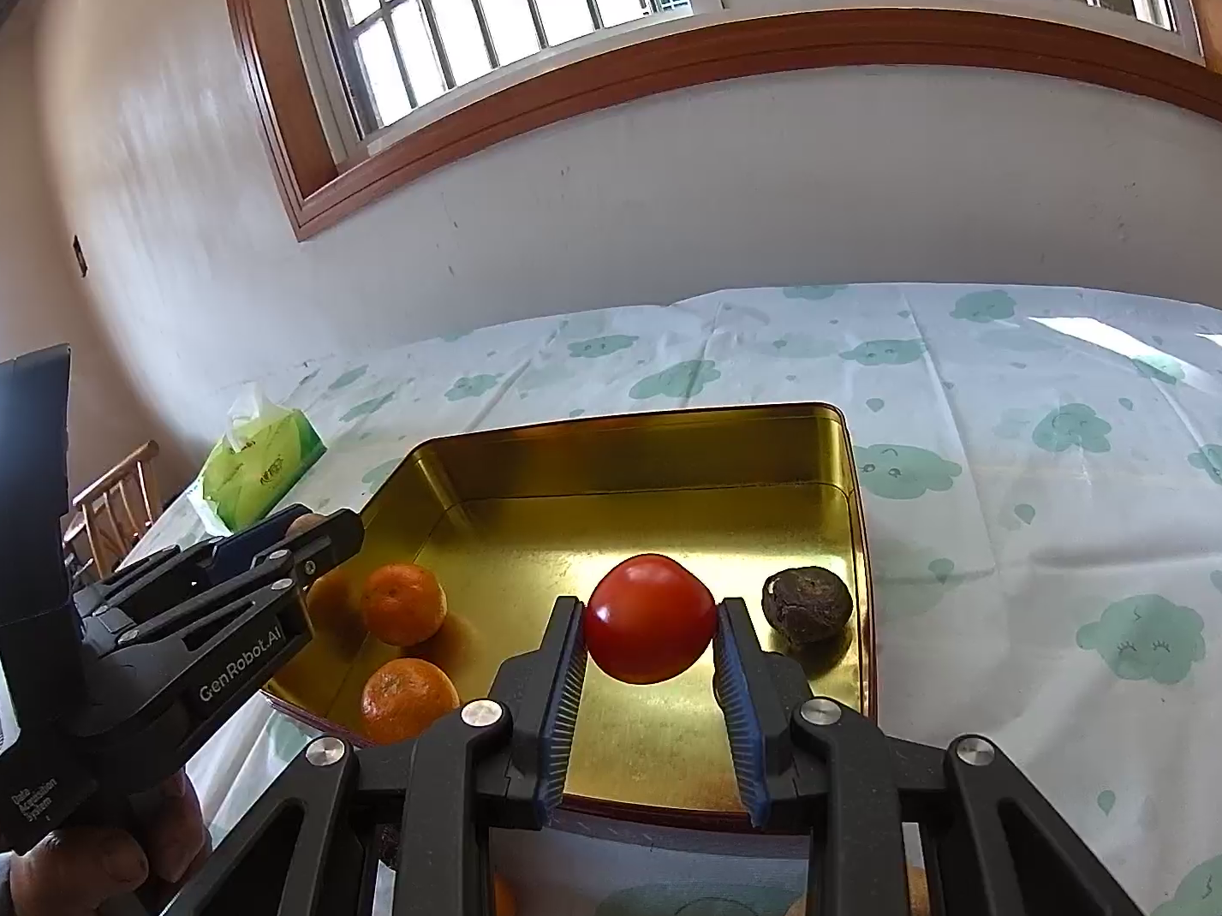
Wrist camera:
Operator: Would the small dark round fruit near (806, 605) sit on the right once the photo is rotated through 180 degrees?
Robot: no
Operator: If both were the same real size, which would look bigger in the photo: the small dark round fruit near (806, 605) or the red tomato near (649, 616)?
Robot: the red tomato
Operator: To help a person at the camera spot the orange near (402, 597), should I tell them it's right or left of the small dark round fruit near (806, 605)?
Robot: left
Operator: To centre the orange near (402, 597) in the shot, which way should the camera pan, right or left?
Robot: left
